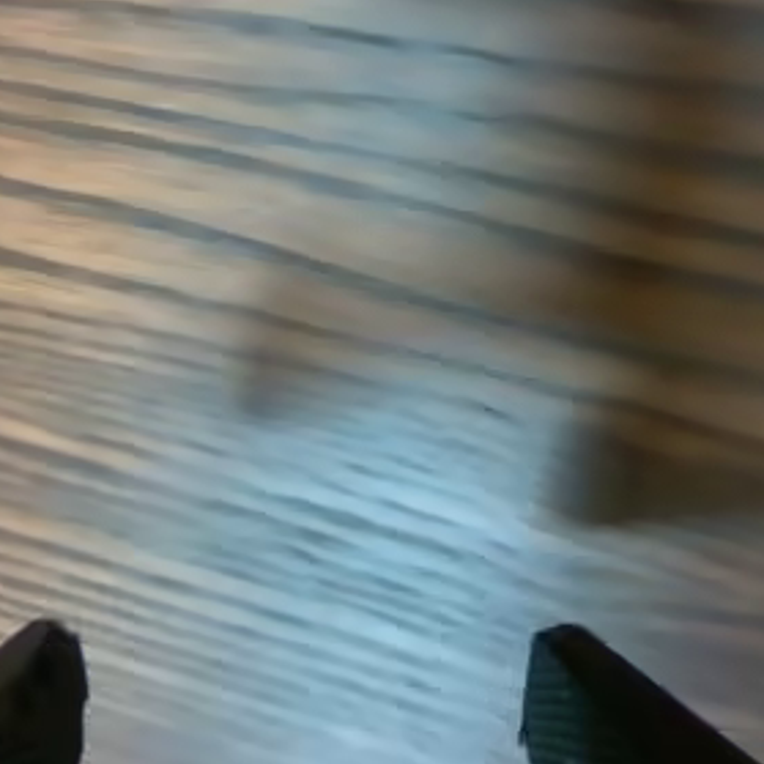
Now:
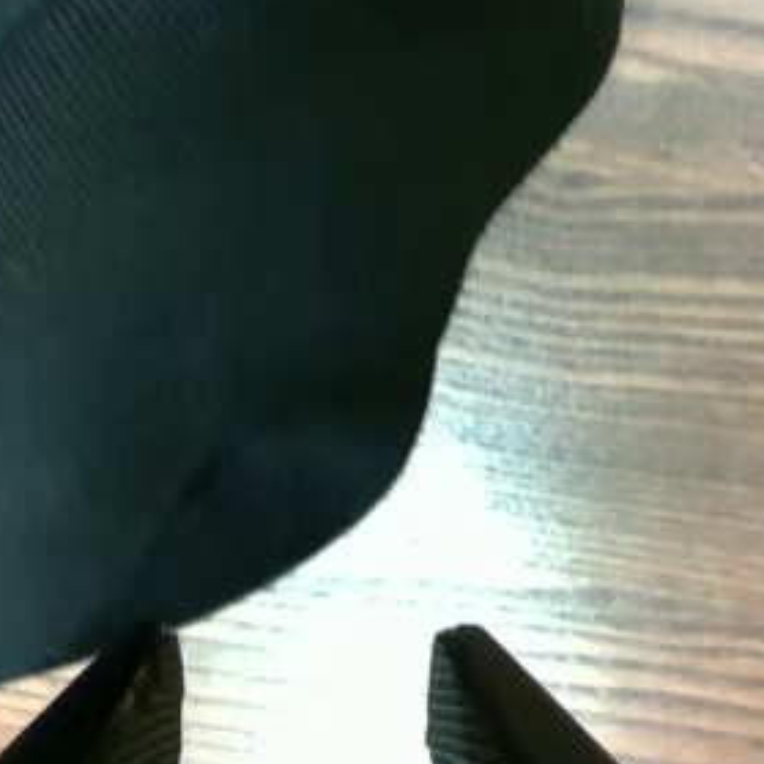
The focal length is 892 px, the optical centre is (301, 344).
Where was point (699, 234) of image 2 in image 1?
out of view
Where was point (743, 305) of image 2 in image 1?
out of view
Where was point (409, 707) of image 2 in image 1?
out of view
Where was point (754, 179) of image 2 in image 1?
out of view
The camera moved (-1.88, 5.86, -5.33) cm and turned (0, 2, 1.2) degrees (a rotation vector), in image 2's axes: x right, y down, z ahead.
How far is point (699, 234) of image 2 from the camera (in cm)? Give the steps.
Match in image 1: out of view, so can't triangulate
Depth by eye: about 16.5 cm
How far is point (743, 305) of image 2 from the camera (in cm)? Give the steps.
Match in image 1: out of view, so can't triangulate
Depth by eye: about 16.8 cm
